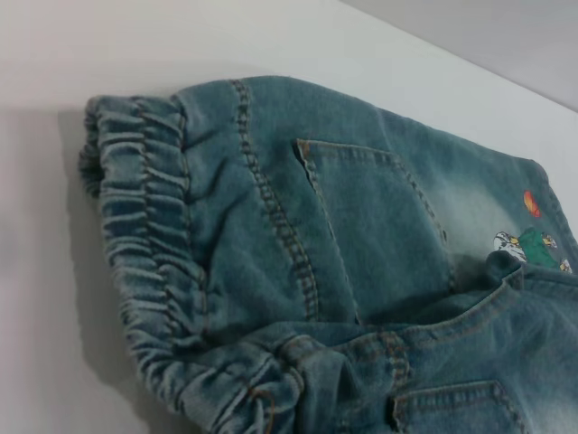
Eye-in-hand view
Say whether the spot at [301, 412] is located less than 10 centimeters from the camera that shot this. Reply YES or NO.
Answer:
NO
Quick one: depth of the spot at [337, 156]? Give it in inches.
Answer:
That's 13.2 inches.
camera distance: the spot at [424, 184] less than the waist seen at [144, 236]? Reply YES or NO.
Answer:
NO
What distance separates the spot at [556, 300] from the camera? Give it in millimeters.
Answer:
The camera is 396 millimeters from the spot at [556, 300].
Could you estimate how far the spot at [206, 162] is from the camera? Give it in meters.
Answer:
Roughly 0.257 meters.
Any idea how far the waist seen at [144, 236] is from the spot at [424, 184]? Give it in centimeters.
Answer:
roughly 24.0 centimeters
